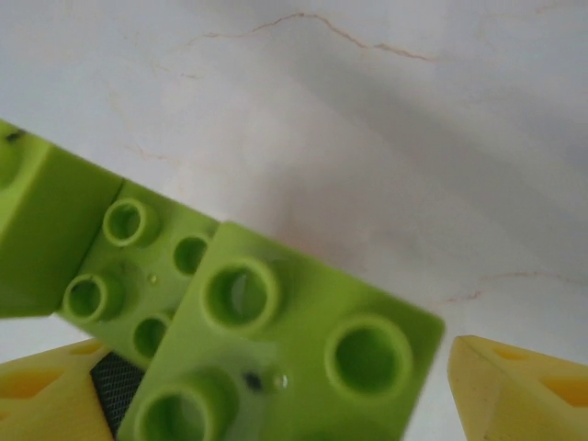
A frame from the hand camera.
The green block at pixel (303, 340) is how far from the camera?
5.4 cm

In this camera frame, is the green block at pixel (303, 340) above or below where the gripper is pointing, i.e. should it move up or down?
up

